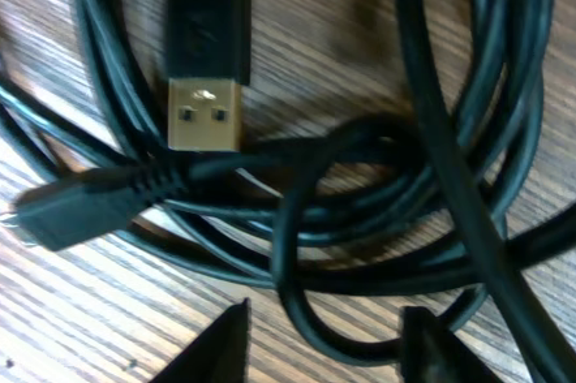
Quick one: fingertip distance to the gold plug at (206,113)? ~58 millimetres
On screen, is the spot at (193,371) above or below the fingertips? below
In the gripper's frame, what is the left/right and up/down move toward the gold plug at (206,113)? left 30 millimetres; up 41 millimetres
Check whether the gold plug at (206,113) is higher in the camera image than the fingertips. yes
